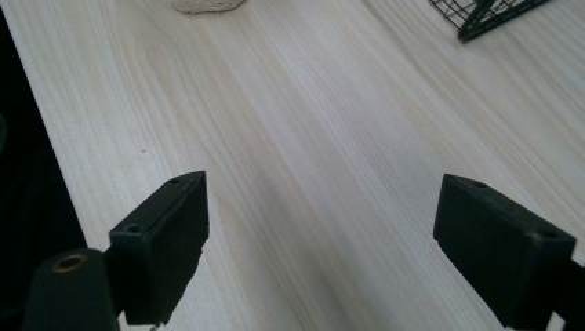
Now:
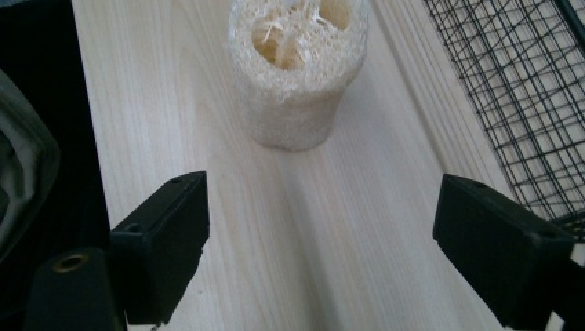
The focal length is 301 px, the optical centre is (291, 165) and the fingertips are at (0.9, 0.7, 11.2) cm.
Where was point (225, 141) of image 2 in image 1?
[148, 17]
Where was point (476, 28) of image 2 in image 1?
out of view
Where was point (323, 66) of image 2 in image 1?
out of view
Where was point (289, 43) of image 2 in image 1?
out of view
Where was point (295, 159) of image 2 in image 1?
[222, 22]
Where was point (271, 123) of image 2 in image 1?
out of view
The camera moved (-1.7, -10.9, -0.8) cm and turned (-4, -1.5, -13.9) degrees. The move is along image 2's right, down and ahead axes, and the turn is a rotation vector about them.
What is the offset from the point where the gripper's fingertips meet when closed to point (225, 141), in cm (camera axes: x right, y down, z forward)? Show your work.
Same point in image 1: (148, 17)
Lens distortion: small
Corrected for the turn = (148, 17) rotated by (4, 1.5, 13.9) degrees = (195, -39)
Shift in y = -39 - 141 = -180 px
Pixels from centre = -39 - 165 = -204 px
Depth = (focal length * move down - pixels from centre * move ahead) / shift = (301 * (-10.9) - (-204) * (-0.8)) / (-180) = (-3280.9 - 163.2) / (-180) = -3444.1 / (-180) = 19.1 cm
Right of the camera = (x - centre x) * depth / focal length = (225 - 291) * 19.1 / 301 = -4.2 cm
Down from the camera = (y - centre y) * depth / focal length = (141 - 165) * 19.1 / 301 = -1.5 cm
Offset = (right, down, depth) - fingertips = (-4.2, -1.5, 19.1) - (0.9, 0.7, 11.2) = (-5.1, -2.2, 7.9) cm
Would the fingertips close on that exact spot? no
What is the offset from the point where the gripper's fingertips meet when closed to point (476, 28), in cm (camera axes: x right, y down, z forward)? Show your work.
Same point in image 1: out of view, so can't triangulate
Depth by eye ~ 21.4 cm
Right of the camera ~ 13.3 cm
Down from the camera ~ -9.9 cm
Offset = (right, down, depth) - fingertips = (13.3, -9.9, 21.4) - (0.9, 0.7, 11.2) = (12.4, -10.6, 10.2) cm
Would the fingertips close on that exact spot? no
